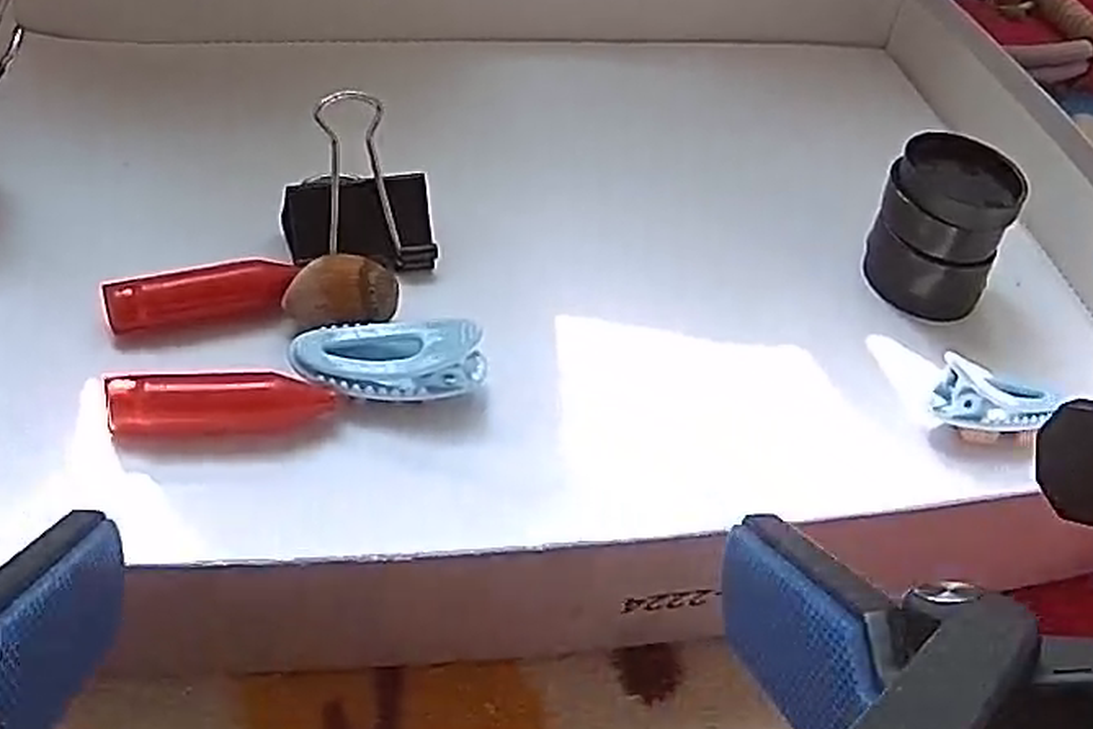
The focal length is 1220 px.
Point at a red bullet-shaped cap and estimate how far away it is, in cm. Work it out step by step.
Position in the image: (196, 402)
Edges: (109, 409), (340, 399)
Size in pixels = sqrt((340 - 109)^2 + (409 - 399)^2) = 231 px
True size ≈ 4.5 cm
Depth = focal length * true size / size in pixels = 1220 * 4.5 / 231 = 23.8 cm
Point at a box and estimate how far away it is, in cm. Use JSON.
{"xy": [651, 144], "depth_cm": 33.8}
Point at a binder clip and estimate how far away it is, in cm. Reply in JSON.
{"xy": [378, 218], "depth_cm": 27.8}
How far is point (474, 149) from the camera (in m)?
0.327
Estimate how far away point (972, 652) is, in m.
0.088
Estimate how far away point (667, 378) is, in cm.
26.3
